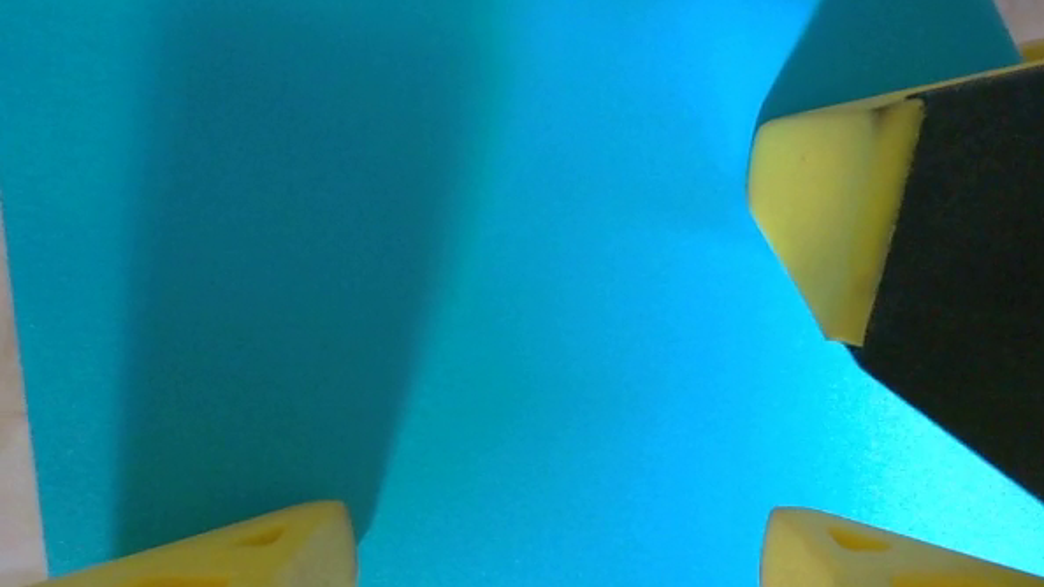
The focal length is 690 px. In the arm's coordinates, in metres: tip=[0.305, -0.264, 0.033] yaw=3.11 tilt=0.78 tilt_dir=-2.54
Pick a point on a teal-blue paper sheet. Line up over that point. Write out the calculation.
Teal-blue paper sheet: at (377, 139)
Where the gripper would land: (491, 507)
Error right in the picture ≈ -0.019 m
Error up in the picture ≈ 0.053 m
Picture right, in the arm's axes = (cos(yaw), sin(yaw)) = (cos(3.11), sin(3.11)) = (-1.000, 0.032)
Picture up, in the arm's axes = (-sin(yaw), cos(yaw)) = (-0.032, -1.000)
Move = error right × picture right + error up × picture up = -0.019 × (-1.000, 0.032) + 0.053 × (-0.032, -1.000) = (0.017, -0.054) m
Goal = tip + move = (0.305, -0.264) + (0.017, -0.054) = (0.322, -0.318) m
Distance to move = √(0.017² + (-0.054)²) = 0.057 m
Lined up to begin with (within 0.02 m)? 0.057 ≥ 0.02, so no
